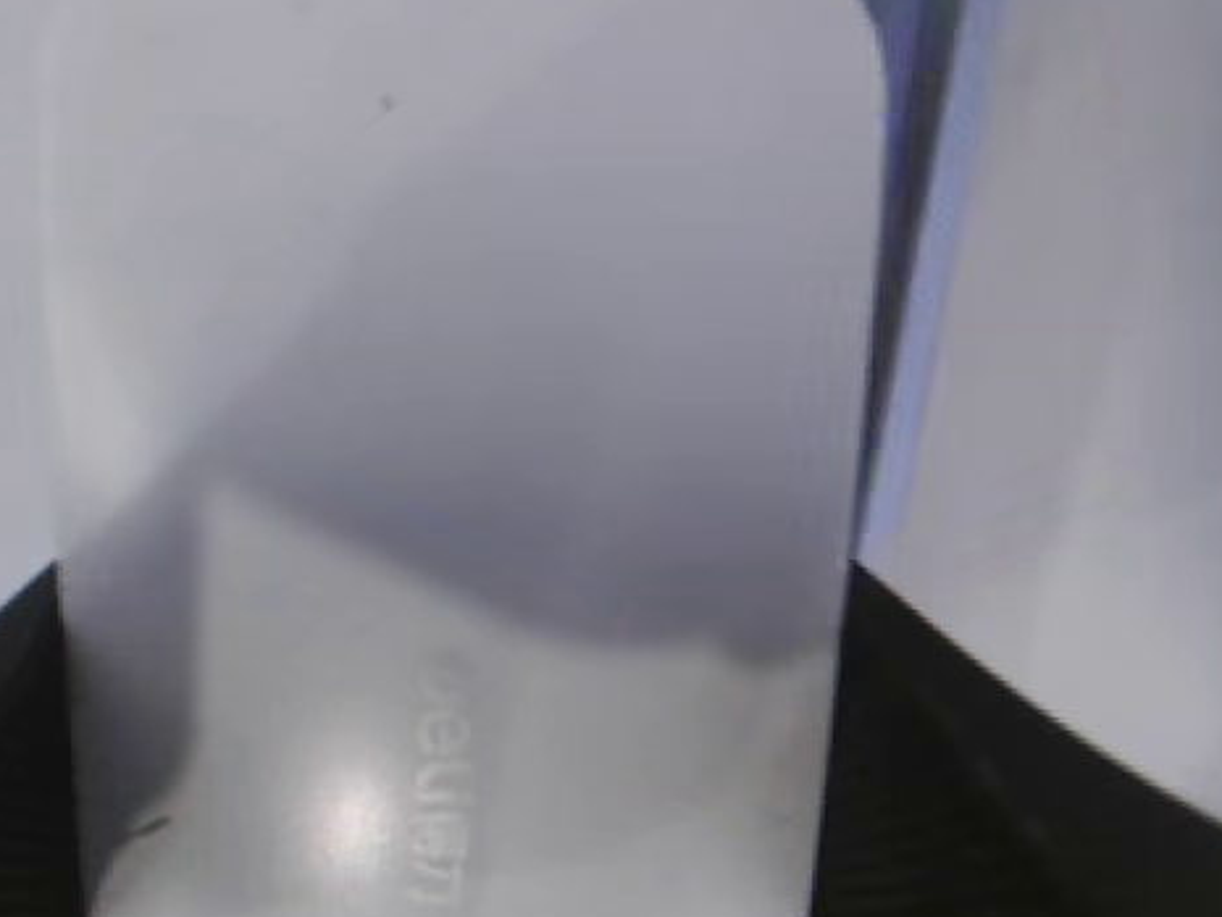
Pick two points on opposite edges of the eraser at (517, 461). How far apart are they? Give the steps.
Real span ≈ 5.9 cm
Edge pixels: (61, 461), (855, 461)
Span in pixels = 855 - 61 = 794 px
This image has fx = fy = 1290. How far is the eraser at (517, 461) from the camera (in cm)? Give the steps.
Distance = focal length · real span / span in pixels = 1290 · 5.9 / 794 = 9.6 cm
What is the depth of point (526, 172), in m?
0.09
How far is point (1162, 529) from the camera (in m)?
0.18
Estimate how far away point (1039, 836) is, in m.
0.07
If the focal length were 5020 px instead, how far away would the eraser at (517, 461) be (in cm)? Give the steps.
Distance = focal length · real span / span in pixels = 5020 · 5.9 / 794 = 37.3 cm
